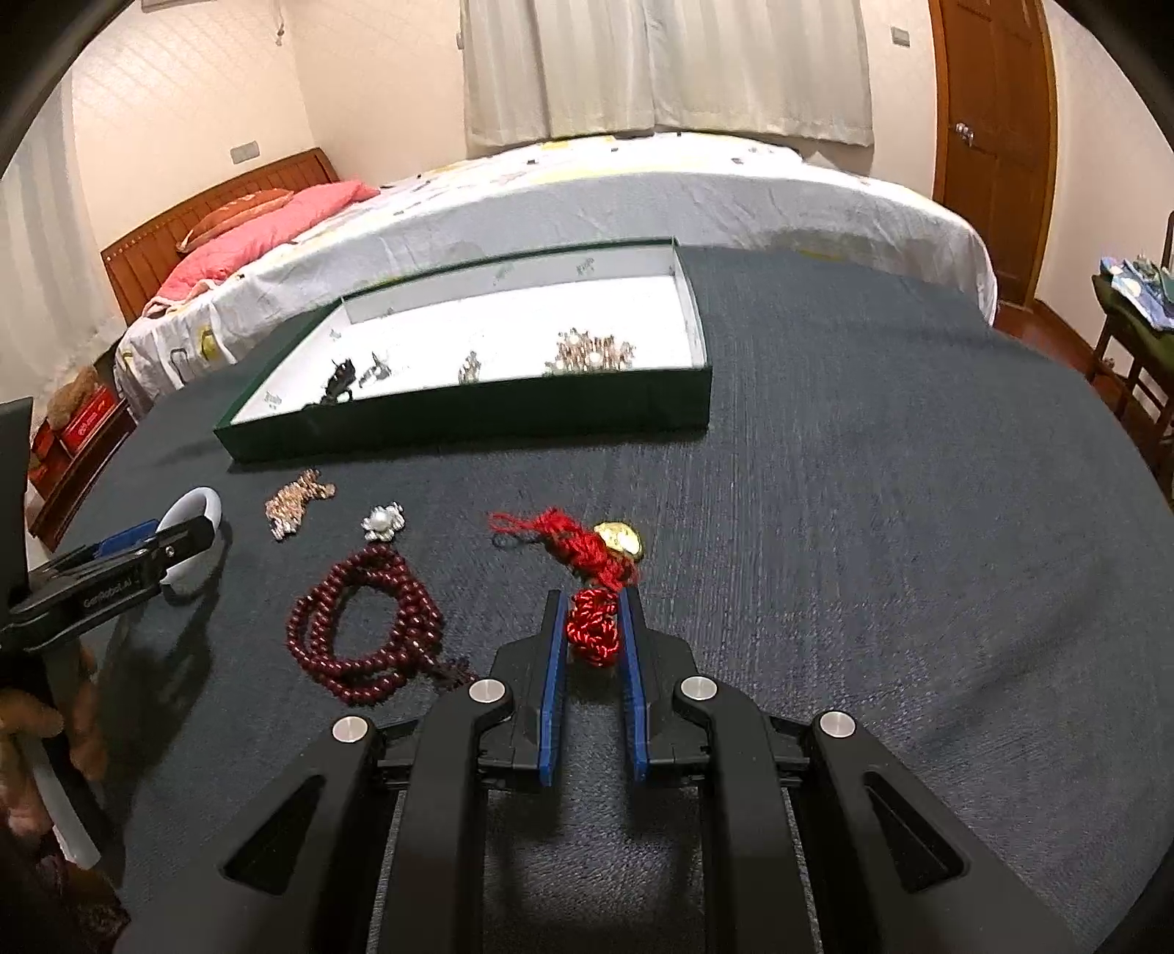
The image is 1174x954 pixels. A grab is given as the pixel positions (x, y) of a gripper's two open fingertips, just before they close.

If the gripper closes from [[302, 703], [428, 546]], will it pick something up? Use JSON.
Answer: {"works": true}

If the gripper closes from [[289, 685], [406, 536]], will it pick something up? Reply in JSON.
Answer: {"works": true}

